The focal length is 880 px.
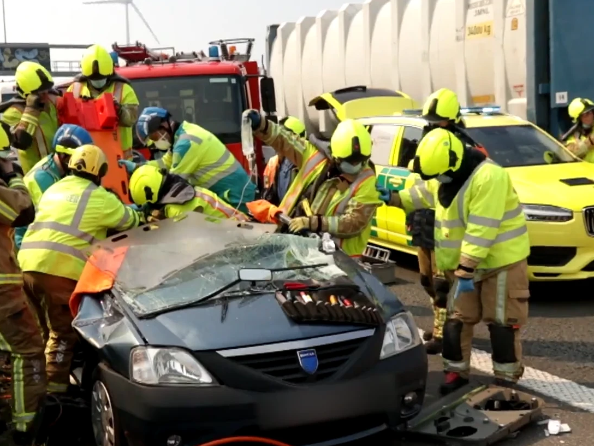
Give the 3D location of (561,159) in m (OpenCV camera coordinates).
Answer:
(2.84, -0.68, 9.78)

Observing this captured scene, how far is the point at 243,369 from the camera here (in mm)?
4247

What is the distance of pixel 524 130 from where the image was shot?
33.1 feet

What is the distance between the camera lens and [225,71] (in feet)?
36.7

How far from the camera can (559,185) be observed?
884 centimetres

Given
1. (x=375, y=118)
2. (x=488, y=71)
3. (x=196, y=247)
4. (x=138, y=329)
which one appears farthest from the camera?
(x=488, y=71)

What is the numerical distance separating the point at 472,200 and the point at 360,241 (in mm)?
1258

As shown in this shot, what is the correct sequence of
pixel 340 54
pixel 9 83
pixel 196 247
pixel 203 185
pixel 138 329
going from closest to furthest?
pixel 138 329
pixel 196 247
pixel 203 185
pixel 340 54
pixel 9 83

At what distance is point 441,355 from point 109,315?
321 cm

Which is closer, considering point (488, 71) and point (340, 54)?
point (488, 71)

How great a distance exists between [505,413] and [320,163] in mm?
2640

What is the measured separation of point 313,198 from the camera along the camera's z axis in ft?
23.3

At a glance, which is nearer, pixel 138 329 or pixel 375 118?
pixel 138 329

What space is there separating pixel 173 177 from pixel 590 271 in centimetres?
435

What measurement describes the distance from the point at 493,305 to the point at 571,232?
2.77 metres

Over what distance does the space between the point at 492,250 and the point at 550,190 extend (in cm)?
307

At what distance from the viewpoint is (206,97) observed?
435 inches

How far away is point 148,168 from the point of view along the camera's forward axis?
6120 mm

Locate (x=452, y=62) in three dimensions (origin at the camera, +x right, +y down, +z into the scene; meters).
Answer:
(2.39, -2.47, 13.88)

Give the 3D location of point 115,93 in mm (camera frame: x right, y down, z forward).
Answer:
(-1756, -1250, 8447)

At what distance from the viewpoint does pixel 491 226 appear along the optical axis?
5.78 metres

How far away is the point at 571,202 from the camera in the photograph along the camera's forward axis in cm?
848
